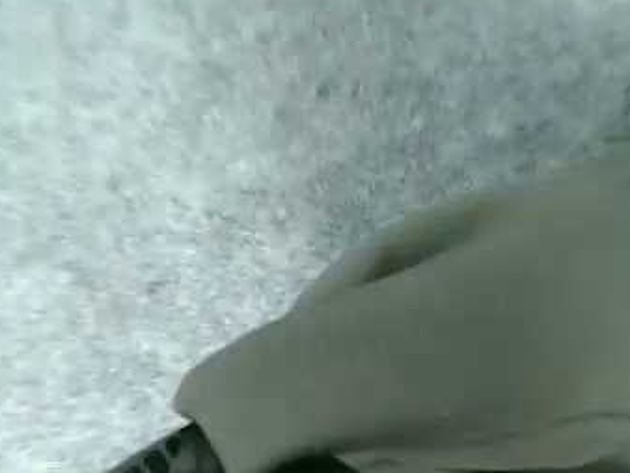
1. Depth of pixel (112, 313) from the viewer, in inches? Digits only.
9.2
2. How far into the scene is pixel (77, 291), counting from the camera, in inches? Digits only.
9.2
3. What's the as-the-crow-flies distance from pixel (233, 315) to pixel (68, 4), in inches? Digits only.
3.7
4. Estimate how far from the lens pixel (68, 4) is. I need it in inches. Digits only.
8.8
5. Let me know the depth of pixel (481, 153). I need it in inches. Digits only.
9.2
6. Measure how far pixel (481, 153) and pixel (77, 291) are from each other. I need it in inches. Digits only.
4.6
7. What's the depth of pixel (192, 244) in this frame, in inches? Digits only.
9.1
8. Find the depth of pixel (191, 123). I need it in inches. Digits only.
8.9
